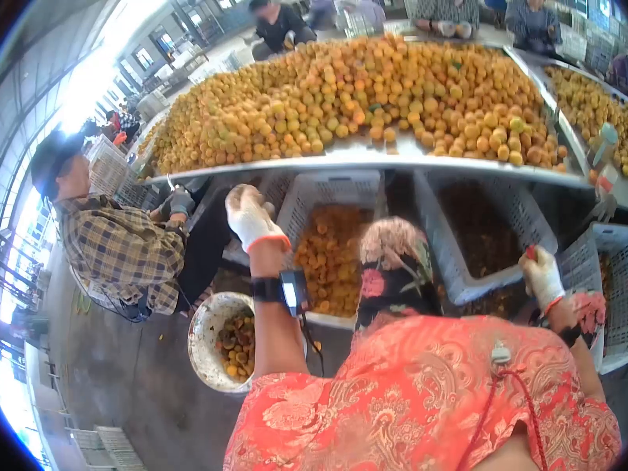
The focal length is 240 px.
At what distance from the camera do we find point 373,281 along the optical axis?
1.510 ft

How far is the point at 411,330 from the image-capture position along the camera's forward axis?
27.1 cm

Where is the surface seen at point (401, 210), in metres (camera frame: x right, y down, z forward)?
(0.429, -0.122, 1.128)

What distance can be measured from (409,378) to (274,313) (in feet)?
0.692

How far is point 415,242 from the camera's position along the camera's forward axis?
1.502 feet

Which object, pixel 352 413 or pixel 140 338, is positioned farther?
pixel 140 338

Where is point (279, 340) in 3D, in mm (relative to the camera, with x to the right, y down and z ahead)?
(-52, 156, 333)

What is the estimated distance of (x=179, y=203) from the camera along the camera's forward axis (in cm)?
75.1

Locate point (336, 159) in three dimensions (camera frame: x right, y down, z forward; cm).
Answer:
(7.0, -24.6, 74.5)

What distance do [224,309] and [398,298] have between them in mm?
602

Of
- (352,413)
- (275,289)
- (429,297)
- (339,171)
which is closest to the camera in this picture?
(352,413)

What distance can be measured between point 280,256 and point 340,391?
0.714 ft

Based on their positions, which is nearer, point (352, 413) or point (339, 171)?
point (352, 413)

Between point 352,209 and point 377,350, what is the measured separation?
32.10 inches

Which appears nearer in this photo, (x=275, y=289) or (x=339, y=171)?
(x=275, y=289)

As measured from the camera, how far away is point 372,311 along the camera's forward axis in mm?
437

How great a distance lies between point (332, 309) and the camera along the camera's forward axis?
0.886 m

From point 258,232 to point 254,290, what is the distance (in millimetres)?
88

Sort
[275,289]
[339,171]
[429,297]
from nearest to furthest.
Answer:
[275,289] → [429,297] → [339,171]

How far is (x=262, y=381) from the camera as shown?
0.902 feet

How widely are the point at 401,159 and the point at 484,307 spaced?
1.999 ft

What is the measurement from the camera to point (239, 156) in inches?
33.96

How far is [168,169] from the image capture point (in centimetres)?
108.8
